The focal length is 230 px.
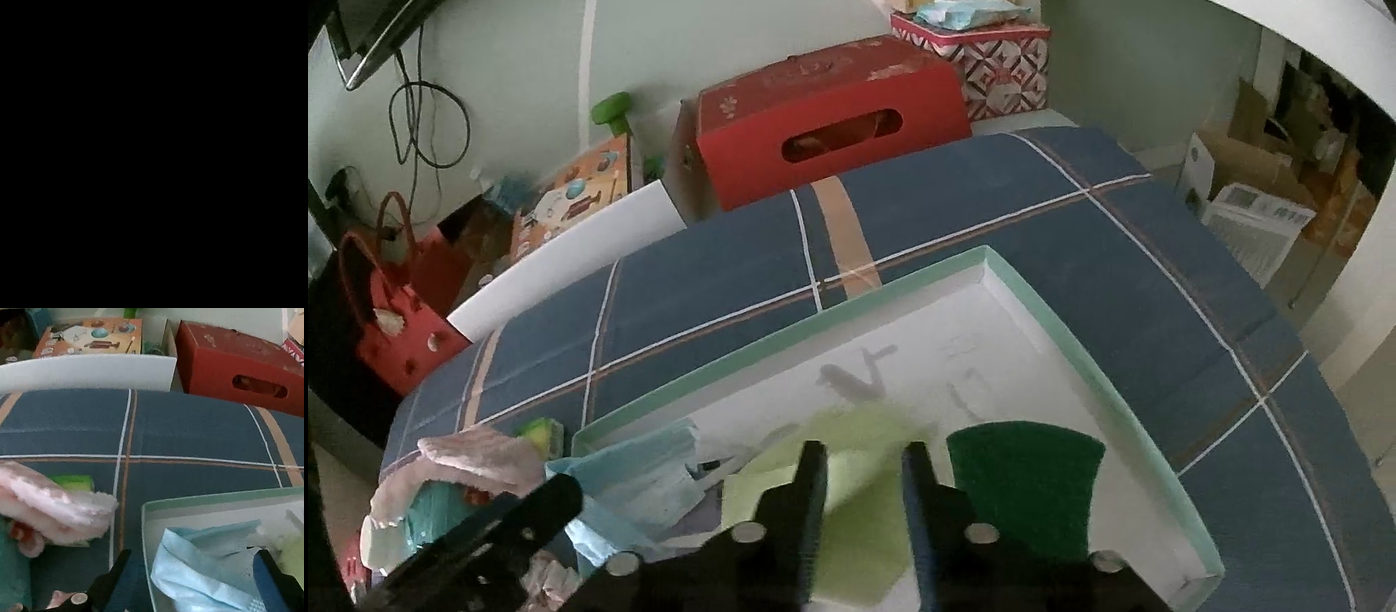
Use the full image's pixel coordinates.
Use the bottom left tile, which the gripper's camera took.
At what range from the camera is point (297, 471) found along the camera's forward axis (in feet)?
0.920

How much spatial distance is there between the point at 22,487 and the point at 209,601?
12.9cm

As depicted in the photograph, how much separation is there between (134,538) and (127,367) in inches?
11.71

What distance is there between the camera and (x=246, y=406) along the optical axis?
0.381 meters

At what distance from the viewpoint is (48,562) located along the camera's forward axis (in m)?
0.178

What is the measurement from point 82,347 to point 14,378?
5.86 inches

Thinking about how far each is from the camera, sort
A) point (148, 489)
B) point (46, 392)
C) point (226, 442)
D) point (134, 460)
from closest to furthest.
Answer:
point (148, 489) → point (134, 460) → point (226, 442) → point (46, 392)

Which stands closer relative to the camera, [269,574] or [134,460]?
[269,574]

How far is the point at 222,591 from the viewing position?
0.115m

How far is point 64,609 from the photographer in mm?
65

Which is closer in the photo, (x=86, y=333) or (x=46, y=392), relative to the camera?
(x=46, y=392)

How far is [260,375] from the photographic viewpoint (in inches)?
17.62

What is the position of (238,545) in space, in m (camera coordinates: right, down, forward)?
(0.068, 0.068, 0.165)

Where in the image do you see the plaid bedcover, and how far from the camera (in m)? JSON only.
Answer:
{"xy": [194, 433], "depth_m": 0.305}

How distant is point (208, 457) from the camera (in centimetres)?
27.7

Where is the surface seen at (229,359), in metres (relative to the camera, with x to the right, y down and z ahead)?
(0.151, -0.216, 0.428)

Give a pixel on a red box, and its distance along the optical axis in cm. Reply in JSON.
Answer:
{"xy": [243, 370], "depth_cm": 44.1}

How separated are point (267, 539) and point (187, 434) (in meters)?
0.167

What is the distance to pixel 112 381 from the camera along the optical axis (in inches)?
15.51
